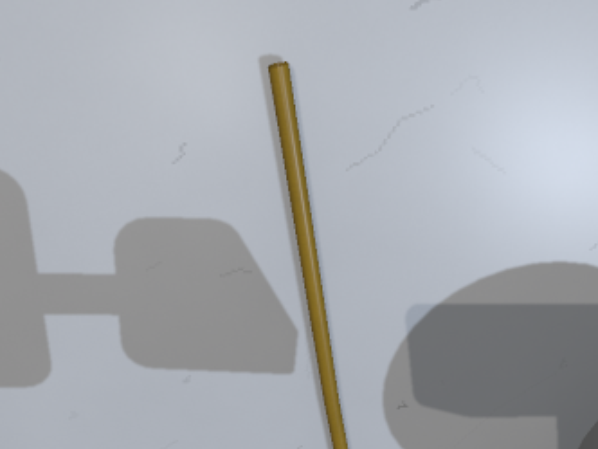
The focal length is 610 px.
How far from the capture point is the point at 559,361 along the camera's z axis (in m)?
0.174

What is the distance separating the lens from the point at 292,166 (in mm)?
136

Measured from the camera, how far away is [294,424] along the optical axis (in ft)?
0.567

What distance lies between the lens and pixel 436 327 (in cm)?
16.4

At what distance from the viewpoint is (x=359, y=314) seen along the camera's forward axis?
15.9 centimetres

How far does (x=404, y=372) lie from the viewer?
0.169m

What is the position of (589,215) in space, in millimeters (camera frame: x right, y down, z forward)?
(68, -1, 156)

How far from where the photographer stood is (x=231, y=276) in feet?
0.492

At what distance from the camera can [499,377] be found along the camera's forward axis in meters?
0.174

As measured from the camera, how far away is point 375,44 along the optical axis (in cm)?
13.2

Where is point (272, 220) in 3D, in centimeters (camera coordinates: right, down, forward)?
(-0.6, -0.1, 14.5)
